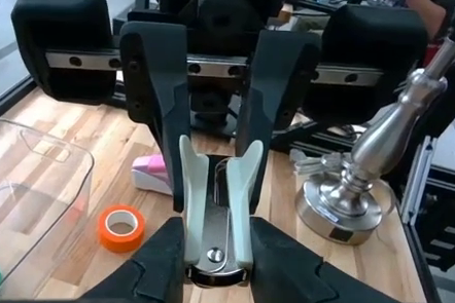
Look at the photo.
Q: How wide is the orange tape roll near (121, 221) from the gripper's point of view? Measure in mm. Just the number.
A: 59
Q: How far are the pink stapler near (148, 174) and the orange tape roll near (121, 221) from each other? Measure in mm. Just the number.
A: 86
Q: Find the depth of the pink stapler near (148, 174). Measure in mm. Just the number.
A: 501
